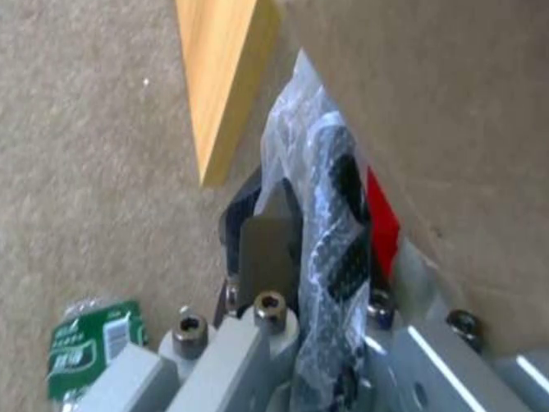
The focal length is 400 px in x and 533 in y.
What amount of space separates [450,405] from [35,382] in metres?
0.39

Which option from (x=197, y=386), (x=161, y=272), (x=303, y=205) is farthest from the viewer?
(x=161, y=272)

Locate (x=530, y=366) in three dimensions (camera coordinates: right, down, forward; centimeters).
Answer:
(5.2, 2.4, 8.2)

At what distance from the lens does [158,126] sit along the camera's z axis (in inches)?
18.65

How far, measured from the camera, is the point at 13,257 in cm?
38.3

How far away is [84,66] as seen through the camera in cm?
46.6

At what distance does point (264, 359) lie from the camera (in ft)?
0.30

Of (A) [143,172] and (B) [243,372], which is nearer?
(B) [243,372]

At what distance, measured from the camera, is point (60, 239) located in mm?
402

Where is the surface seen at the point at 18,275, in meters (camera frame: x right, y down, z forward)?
(-0.252, 0.051, 0.380)

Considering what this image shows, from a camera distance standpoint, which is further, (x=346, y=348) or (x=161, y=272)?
(x=161, y=272)

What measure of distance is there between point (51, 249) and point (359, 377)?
385 mm

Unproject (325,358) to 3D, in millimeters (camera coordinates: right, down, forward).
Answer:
(13, 29, 102)

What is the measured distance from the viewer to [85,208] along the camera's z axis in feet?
1.38

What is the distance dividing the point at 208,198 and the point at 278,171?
33.4cm

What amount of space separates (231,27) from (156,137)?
0.594ft

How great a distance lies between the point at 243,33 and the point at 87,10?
0.967 ft

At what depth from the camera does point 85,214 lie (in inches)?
16.42

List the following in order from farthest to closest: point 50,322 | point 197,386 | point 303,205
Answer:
point 50,322 > point 303,205 > point 197,386

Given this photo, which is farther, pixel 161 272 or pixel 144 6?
pixel 144 6

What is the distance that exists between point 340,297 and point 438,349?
29mm

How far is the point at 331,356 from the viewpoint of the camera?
103 millimetres

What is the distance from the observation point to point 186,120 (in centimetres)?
48.8
